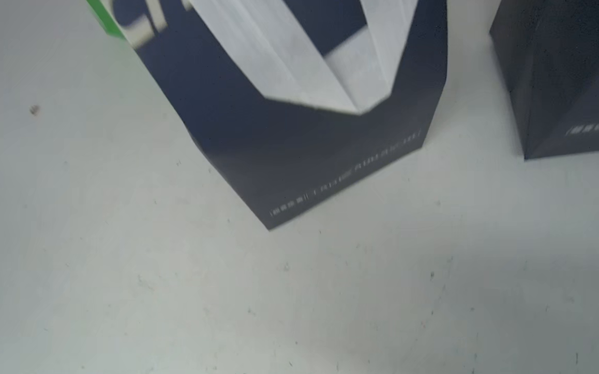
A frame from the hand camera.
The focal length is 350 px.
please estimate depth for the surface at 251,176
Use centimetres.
18.0 cm

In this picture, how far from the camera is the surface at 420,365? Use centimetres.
20.4 cm

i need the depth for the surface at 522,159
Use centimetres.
24.4 cm

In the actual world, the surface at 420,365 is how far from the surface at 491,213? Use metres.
0.100 m

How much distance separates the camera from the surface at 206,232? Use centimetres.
25.5 cm

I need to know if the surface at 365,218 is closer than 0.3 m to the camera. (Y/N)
Y

